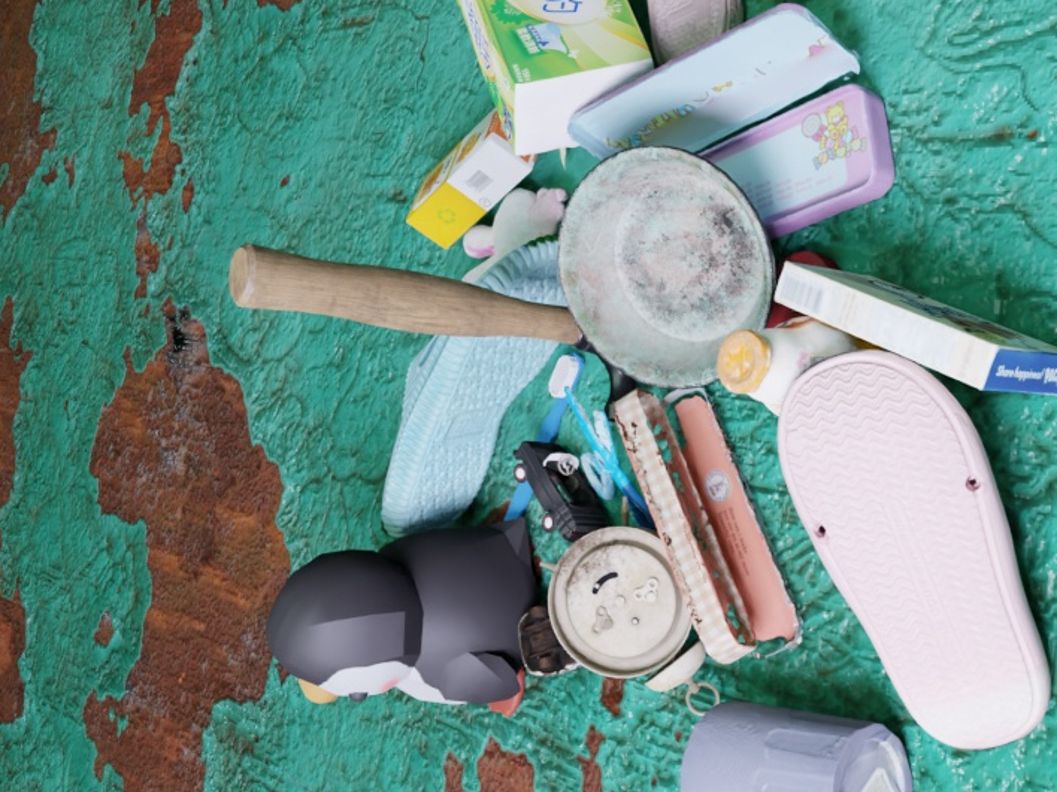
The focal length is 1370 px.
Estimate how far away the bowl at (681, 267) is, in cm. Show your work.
Opposite edges: (667, 147), (667, 387)
Actual span parallel to the image plane ≈ 15.4 cm
Span in the image = 387 − 147 = 240 px
Depth = focal length × actual span ÷ span in the image = 1370 × 15.4 ÷ 240 = 87.9 cm
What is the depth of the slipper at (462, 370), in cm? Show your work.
Opposite edges: (548, 239), (388, 534)
Actual span parallel to the image plane ≈ 24.9 cm
Span in the image = √((548 − 388)² + (534 − 239)²) = 336 px
Depth = focal length × actual span ÷ span in the image = 1370 × 24.9 ÷ 336 = 101.5 cm
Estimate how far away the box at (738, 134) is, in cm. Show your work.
Opposite edges: (588, 151), (830, 29)
Actual span parallel to the image plane ≈ 17.7 cm
Span in the image = √((830 − 588)² + (151 − 29)²) = 271 px
Depth = focal length × actual span ÷ span in the image = 1370 × 17.7 ÷ 271 = 89.5 cm
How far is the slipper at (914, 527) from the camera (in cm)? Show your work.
Opposite edges: (826, 358), (1017, 740)
Actual span parallel to the image plane ≈ 22.8 cm
Span in the image = √((1017 − 826)² + (740 − 358)²) = 427 px
Depth = focal length × actual span ÷ span in the image = 1370 × 22.8 ÷ 427 = 73.2 cm
